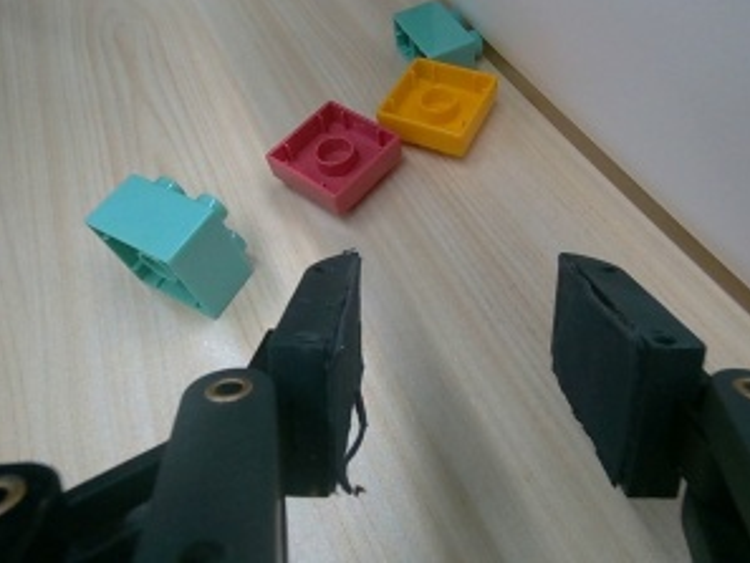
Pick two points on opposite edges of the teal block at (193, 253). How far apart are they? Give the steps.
Actual size ~ 4.3 cm
Endpoints: (122, 183), (233, 293)
Size in pixels = sqrt((233 - 122)**2 + (293 - 183)**2) = 156 px
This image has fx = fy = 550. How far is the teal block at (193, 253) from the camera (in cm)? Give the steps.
Distance from the camera = focal length * actual size / size in pixels = 550 * 4.3 / 156 = 15.2 cm
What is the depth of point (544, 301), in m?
0.155
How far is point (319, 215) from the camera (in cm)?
18.0
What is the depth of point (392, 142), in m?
0.176
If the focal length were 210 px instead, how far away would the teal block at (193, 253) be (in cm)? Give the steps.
Distance from the camera = focal length * actual size / size in pixels = 210 * 4.3 / 156 = 5.8 cm
